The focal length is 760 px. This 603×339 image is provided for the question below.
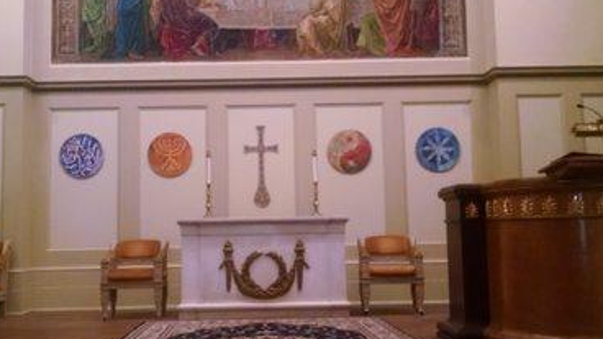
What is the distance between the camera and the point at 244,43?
34.4ft

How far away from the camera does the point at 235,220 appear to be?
856cm

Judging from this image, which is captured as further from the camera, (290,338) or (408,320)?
(408,320)

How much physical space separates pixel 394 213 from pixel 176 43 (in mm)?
3820

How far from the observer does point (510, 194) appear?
5552mm

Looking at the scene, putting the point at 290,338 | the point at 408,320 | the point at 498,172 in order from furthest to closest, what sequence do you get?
the point at 498,172, the point at 408,320, the point at 290,338

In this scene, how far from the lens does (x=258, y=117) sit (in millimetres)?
10423

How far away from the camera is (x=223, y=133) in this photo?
1036 centimetres

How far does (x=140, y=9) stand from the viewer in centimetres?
1042

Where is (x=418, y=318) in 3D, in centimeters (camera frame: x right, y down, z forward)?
(130, 166, 853)

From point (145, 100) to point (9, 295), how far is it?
10.2ft

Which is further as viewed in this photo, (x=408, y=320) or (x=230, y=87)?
(x=230, y=87)

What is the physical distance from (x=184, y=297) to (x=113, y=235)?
84.7 inches

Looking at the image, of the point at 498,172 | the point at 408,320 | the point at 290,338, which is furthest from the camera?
the point at 498,172

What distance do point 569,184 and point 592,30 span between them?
5.95m

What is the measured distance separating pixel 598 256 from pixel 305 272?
3969 mm

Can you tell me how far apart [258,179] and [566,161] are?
571 cm

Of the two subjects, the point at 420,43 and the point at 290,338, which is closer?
the point at 290,338

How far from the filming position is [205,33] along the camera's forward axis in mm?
10468

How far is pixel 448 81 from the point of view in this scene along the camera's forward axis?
34.6 feet

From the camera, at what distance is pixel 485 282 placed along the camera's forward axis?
19.6ft

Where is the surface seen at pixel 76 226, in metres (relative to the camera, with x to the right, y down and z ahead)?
(-3.04, 0.78, 10.09)

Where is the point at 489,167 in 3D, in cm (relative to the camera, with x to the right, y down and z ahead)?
(256, -3, 1048)
